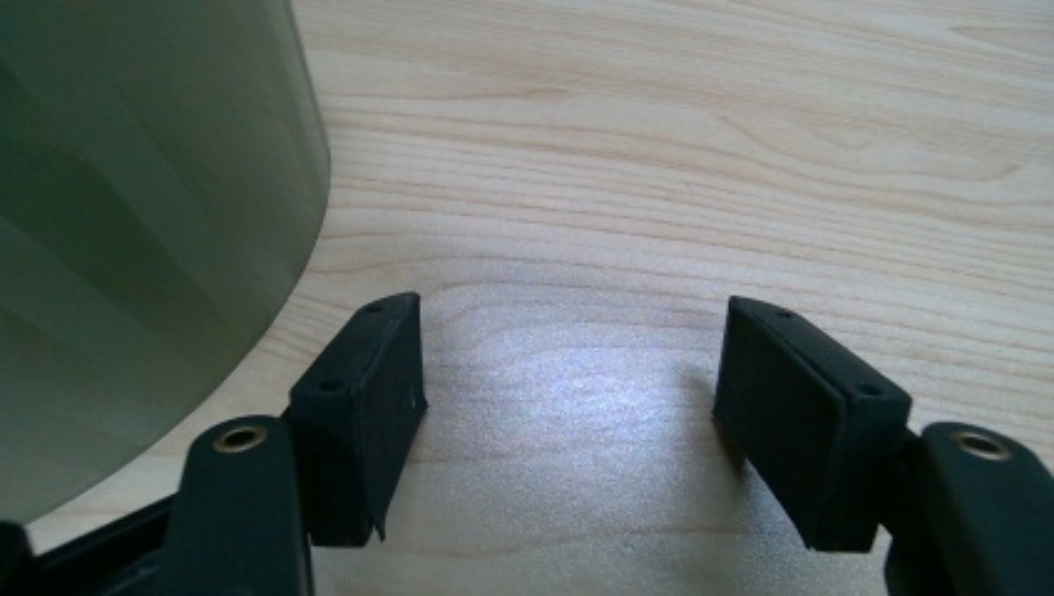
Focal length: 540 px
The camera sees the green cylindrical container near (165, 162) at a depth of 0.076 m.
